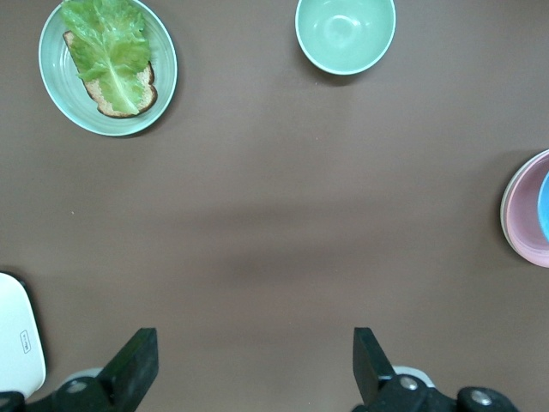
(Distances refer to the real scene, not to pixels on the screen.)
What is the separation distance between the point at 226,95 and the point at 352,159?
0.728 feet

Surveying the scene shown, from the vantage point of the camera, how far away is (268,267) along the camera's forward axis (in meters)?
0.565

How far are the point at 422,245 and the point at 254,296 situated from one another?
299 mm

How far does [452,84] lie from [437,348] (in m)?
0.450

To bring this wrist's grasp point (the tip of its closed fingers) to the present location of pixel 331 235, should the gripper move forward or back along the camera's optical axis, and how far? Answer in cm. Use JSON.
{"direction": "forward", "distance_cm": 39.0}

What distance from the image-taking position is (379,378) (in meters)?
0.113

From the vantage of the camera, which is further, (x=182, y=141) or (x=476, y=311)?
(x=476, y=311)

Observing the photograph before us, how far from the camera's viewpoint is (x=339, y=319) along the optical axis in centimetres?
58.3

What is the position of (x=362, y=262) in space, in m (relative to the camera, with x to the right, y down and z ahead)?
(0.144, 0.089, 0.563)

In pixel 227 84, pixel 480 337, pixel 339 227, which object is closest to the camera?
pixel 227 84

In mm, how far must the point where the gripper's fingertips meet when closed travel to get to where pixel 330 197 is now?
399

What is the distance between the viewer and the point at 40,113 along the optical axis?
0.522 m

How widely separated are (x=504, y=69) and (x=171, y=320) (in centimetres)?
68.1

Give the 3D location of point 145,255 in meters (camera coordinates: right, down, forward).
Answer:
(-0.224, 0.078, 0.564)

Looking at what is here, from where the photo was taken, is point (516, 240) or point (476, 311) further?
point (476, 311)

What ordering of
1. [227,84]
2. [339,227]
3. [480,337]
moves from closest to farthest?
[227,84]
[339,227]
[480,337]

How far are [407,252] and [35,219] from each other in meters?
0.629

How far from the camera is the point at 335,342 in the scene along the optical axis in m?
0.591

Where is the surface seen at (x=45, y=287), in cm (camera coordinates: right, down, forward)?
(-40.7, 13.7, 57.7)

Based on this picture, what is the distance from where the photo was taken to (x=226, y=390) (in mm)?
612

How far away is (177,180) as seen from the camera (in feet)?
1.769

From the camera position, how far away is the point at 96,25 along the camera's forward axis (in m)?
0.466

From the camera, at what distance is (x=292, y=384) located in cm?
60.8

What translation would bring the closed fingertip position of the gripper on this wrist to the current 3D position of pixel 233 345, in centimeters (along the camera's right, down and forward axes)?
(-6.8, 18.1, 43.0)

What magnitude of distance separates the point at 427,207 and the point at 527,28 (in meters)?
0.299

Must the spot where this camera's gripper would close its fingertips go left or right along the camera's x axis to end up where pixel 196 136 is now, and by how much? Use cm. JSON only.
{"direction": "left", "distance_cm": 11.7}

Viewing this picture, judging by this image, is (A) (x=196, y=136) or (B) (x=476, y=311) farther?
(B) (x=476, y=311)
